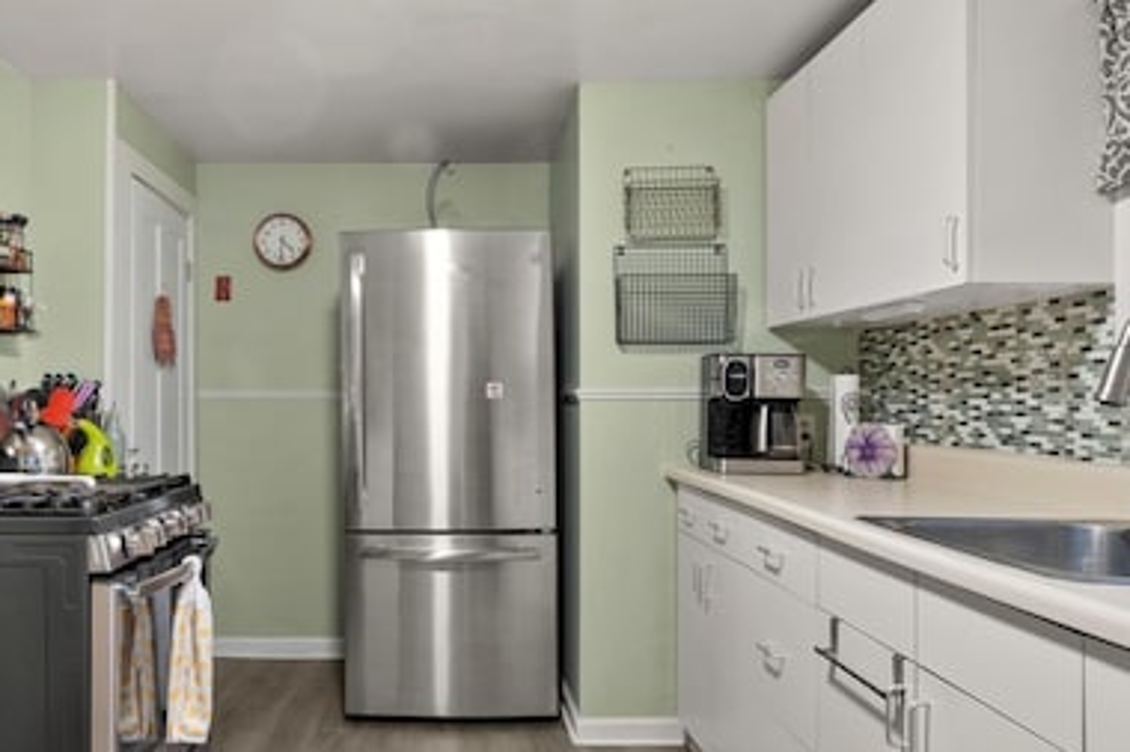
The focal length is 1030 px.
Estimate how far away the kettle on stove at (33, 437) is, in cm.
294.5
